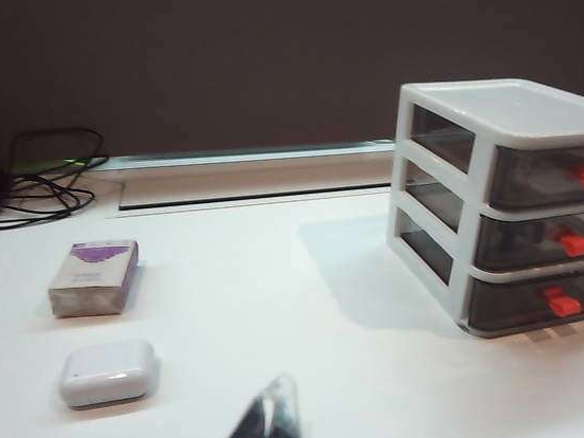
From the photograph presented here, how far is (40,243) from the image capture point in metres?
0.500

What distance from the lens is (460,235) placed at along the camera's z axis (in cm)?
35.1

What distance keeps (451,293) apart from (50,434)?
291mm

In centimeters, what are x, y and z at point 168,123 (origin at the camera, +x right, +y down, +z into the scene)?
(-16.8, -13.1, 67.0)

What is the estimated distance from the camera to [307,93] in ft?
2.248

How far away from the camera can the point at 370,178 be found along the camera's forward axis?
0.656 m

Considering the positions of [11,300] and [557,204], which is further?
[11,300]

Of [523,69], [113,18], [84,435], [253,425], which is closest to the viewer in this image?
[253,425]

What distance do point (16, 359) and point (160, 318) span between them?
100mm

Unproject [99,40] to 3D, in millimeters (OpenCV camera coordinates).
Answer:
(-235, -219, 609)

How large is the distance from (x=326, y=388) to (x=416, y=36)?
53.8cm

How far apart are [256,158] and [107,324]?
0.366m

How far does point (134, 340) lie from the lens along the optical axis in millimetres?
336

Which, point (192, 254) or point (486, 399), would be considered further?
point (192, 254)

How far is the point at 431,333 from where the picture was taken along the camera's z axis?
14.37 inches

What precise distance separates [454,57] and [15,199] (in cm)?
61.6

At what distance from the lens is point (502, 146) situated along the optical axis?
0.985 ft

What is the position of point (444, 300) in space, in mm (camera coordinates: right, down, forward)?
(126, 67, 388)

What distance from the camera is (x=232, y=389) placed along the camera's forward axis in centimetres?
31.9

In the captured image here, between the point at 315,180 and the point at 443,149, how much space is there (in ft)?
0.939

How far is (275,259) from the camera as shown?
46.7 cm

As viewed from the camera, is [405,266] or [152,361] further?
[405,266]

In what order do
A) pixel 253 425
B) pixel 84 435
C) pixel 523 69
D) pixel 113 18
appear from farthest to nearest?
1. pixel 523 69
2. pixel 113 18
3. pixel 84 435
4. pixel 253 425
